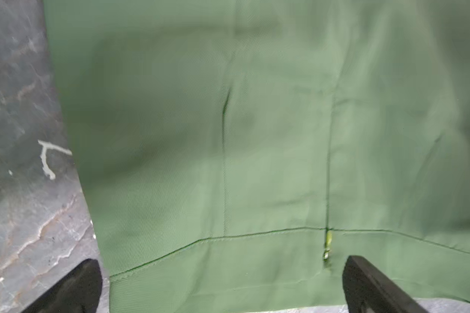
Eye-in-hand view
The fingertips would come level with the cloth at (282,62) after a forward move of 5.4 inches.
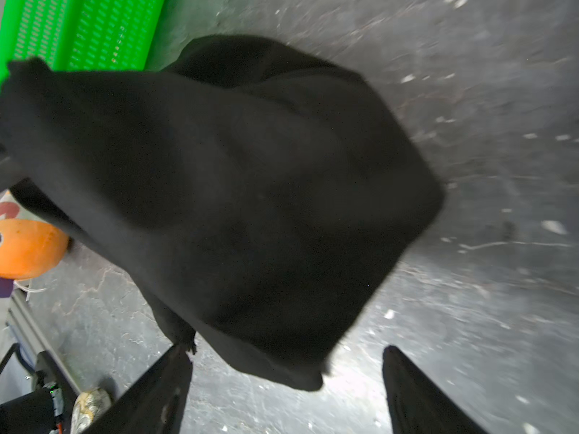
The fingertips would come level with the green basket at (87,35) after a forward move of 9.9 inches.
